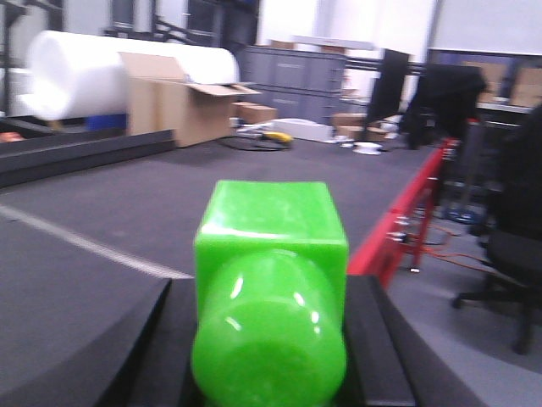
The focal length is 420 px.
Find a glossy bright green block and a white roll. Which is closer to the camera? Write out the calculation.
Glossy bright green block: pixel (272, 229), depth ≈ 9.6 cm
White roll: pixel (75, 72), depth ≈ 158.8 cm
Comparison: 9.6 < 158.8
Closer: glossy bright green block
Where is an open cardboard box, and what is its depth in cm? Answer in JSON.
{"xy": [170, 106], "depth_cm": 158.3}
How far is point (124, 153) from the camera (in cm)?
139.0
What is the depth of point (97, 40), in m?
1.597
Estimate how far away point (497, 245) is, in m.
1.905
